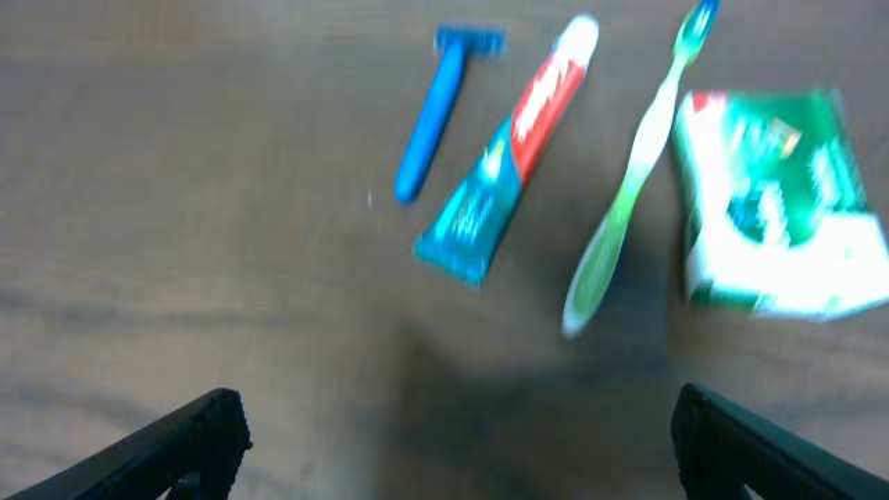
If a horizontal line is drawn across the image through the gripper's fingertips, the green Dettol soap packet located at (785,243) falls above it.
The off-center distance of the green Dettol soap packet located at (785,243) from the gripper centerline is 115 millimeters to the right.
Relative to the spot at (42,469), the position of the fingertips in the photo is higher.
